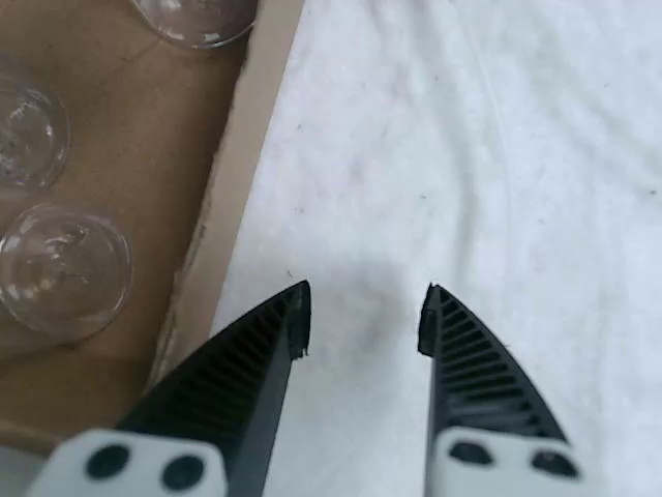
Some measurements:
Checking: how far is the surface at (44, 218) from my camera right now?
Answer: I'd say 0.141 m.
Tell me the distance from the camera to the surface at (412, 216).
Answer: Depth: 0.144 m.
Could you estimate how far the surface at (79, 22) is from the camera?
Answer: Around 0.146 m.
how far away is the surface at (317, 170) from the camera in this shot
Answer: Roughly 0.145 m.
Can you estimate how far the surface at (44, 218) is from the surface at (160, 61)?
Answer: About 0.059 m apart.
Depth estimate for the surface at (121, 138), please.
Answer: Somewhere near 0.144 m.
